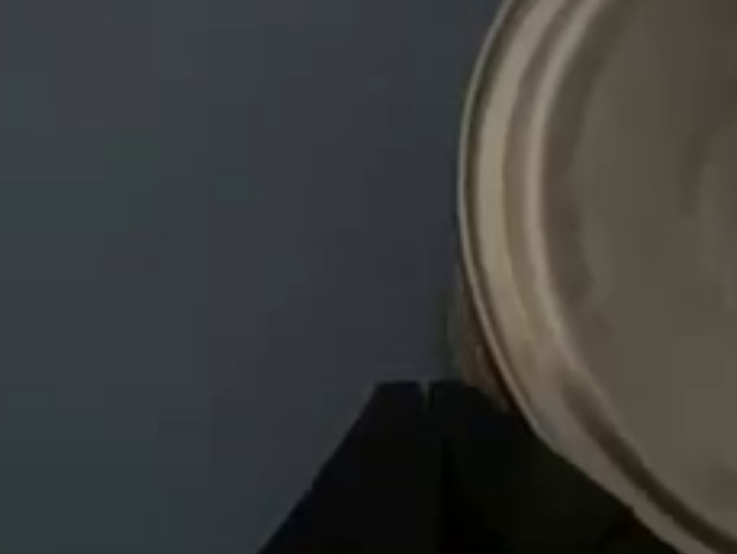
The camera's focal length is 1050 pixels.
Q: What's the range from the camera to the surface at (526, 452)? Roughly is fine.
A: Roughly 9 centimeters
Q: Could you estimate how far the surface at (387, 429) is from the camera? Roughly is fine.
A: Roughly 9 centimeters
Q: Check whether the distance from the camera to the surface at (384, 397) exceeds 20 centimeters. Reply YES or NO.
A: NO
